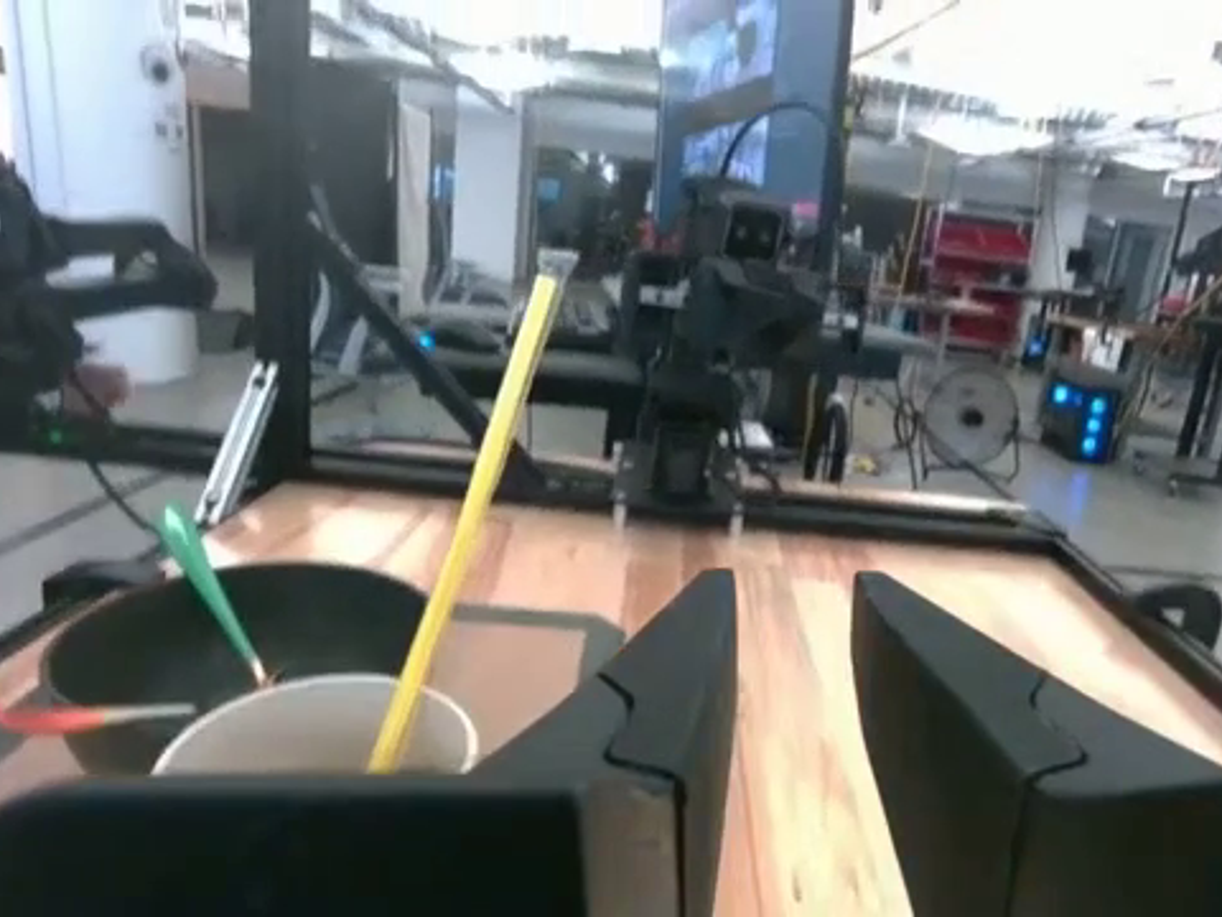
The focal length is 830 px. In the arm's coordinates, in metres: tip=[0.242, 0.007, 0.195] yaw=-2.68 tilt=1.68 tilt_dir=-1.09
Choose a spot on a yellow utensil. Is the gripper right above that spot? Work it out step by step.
Yellow utensil: at (446, 584)
Spot straight below the gripper: below the picture
Offset right in the picture: about -0.095 m
Offset up in the picture: about 0.157 m
Picture right, in the arm's axes = (cos(yaw), sin(yaw)) = (cos(-2.68), sin(-2.68)) = (-0.895, -0.445)
Picture up, in the arm's axes = (-sin(yaw), cos(yaw)) = (0.445, -0.895)
Move = offset right * picture right + offset up * picture up = -0.095 * (-0.895, -0.445) + 0.157 * (0.445, -0.895) = (0.155, -0.098) m
New position = tip + move = (0.242, 0.007) + (0.155, -0.098) = (0.397, -0.091) m
Length of the move = sqrt(0.155^2 + (-0.098)^2) = 0.183 m
Lined up (within 0.02 m)? 0.183 >= 0.02, so no
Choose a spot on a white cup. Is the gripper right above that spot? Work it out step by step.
White cup: at (299, 727)
Spot straight below the gripper: below the picture
Offset right in the picture: about -0.129 m
Offset up in the picture: about 0.127 m
Picture right, in the arm's axes = (cos(yaw), sin(yaw)) = (cos(-2.68), sin(-2.68)) = (-0.895, -0.445)
Picture up, in the arm's axes = (-sin(yaw), cos(yaw)) = (0.445, -0.895)
Move = offset right * picture right + offset up * picture up = -0.129 * (-0.895, -0.445) + 0.127 * (0.445, -0.895) = (0.172, -0.056) m
New position = tip + move = (0.242, 0.007) + (0.172, -0.056) = (0.414, -0.049) m
Length of the move = sqrt(0.172^2 + (-0.056)^2) = 0.181 m
Lined up (within 0.02 m)? 0.181 >= 0.02, so no
